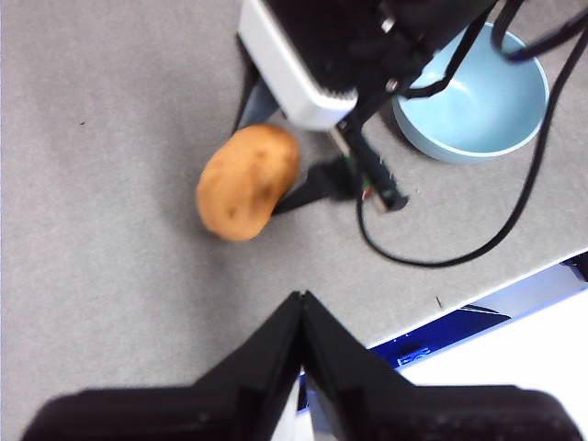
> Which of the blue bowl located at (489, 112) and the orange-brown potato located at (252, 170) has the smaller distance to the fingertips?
The orange-brown potato
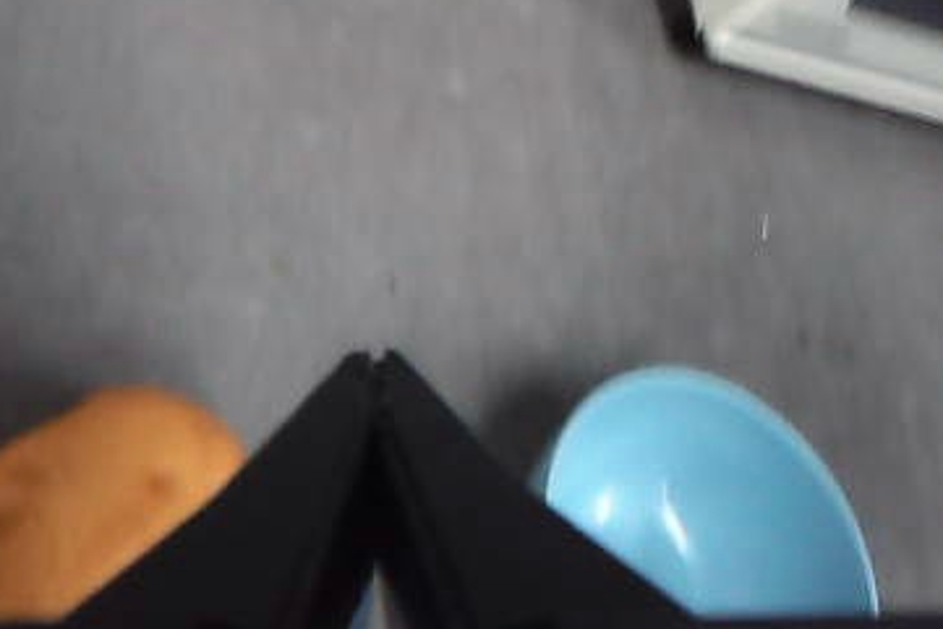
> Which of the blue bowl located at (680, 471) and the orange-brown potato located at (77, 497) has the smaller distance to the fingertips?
The orange-brown potato
